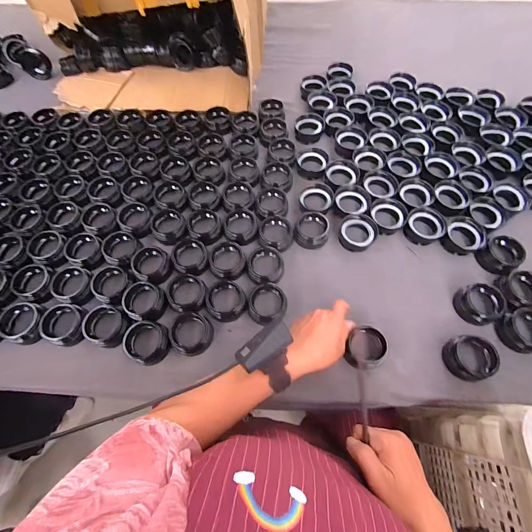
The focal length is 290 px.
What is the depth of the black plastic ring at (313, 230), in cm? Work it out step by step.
Edges: (311, 212), (311, 249)
Physical span ≈ 7.2 cm
Apparent span = 249 − 212 = 37 px
Depth = focal length × physical span / apparent span = 290 × 7.2 / 37 = 56.4 cm
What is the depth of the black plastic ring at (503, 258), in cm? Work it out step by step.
Edges: (485, 271), (518, 241)
Physical span ≈ 8.0 cm
Apparent span = √((518 − 485)² + (271 − 241)²) = 45 px
Depth = focal length × physical span / apparent span = 290 × 8.0 / 45 = 51.6 cm
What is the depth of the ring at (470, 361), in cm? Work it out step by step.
Edges: (441, 358), (500, 358)
Physical span ≈ 9.0 cm
Apparent span = 500 − 441 = 59 px
Depth = focal length × physical span / apparent span = 290 × 9.0 / 59 = 44.2 cm
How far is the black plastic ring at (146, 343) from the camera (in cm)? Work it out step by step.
Edges: (122, 345), (170, 345)
Physical span ≈ 7.7 cm
Apparent span = 170 − 122 = 48 px
Depth = focal length × physical span / apparent span = 290 × 7.7 / 48 = 46.5 cm
